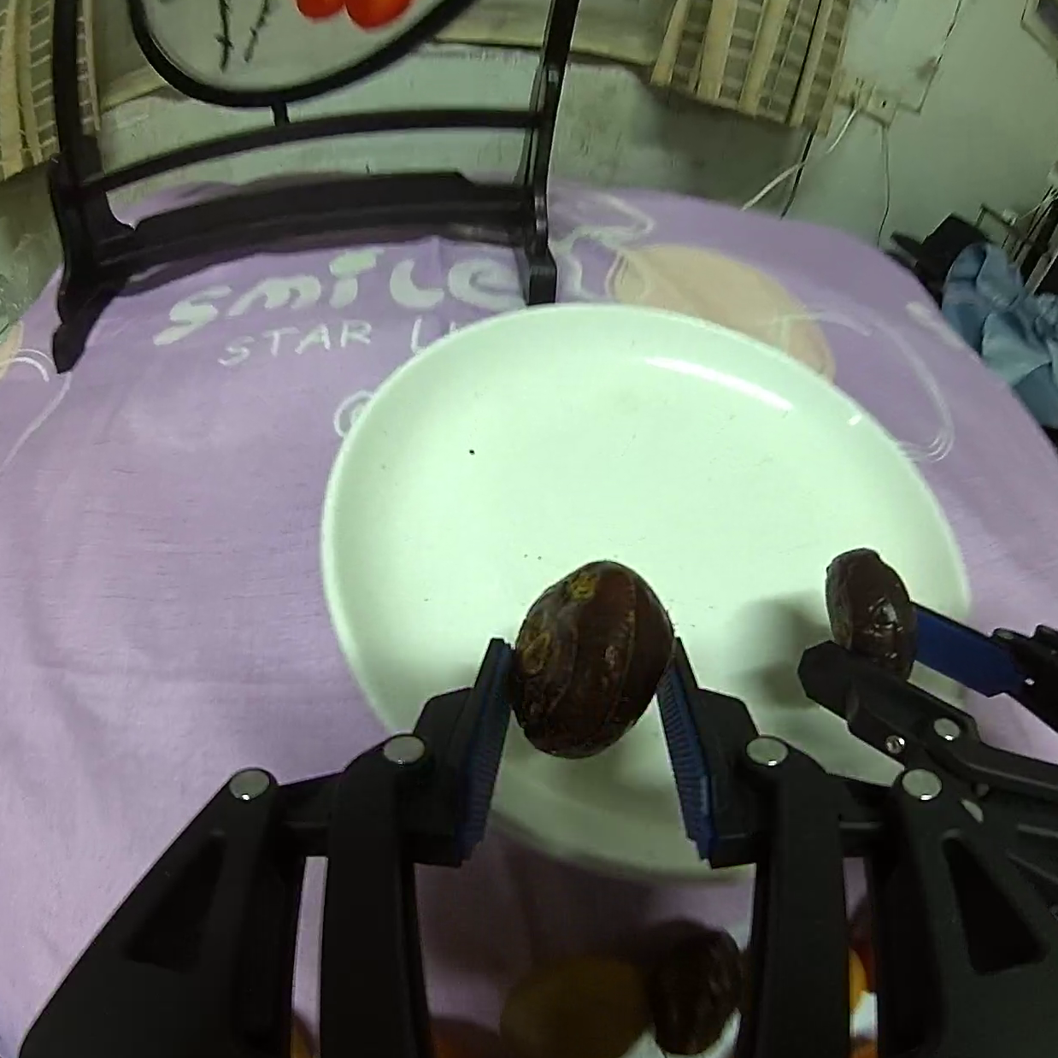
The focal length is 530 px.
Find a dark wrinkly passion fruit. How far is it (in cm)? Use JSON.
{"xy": [594, 644], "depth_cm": 9.8}
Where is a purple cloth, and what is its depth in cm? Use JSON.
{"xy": [229, 401], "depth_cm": 20.9}
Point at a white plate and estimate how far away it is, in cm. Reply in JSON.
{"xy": [547, 439], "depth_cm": 22.9}
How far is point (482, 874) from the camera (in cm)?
12.6
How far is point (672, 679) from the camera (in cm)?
10.5
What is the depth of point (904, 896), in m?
0.049
